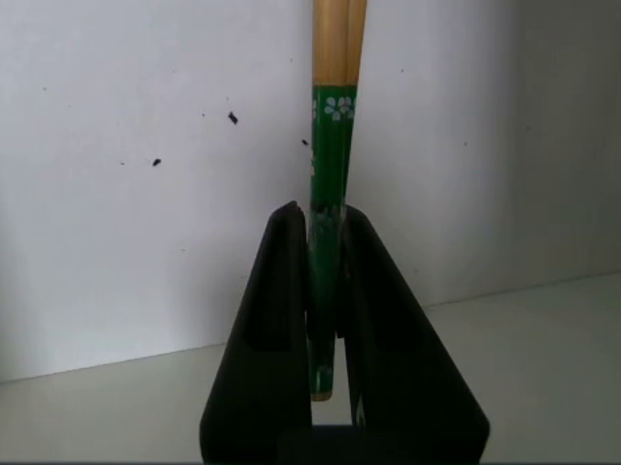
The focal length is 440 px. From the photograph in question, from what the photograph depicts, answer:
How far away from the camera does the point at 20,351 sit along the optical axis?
0.186m

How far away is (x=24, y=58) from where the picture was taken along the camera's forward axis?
0.498 feet

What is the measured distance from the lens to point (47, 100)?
15.6 cm

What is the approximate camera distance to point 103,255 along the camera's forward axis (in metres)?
0.177

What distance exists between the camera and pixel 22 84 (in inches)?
6.07

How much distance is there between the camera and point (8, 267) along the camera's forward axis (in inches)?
6.99

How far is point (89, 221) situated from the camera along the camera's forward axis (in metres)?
0.172
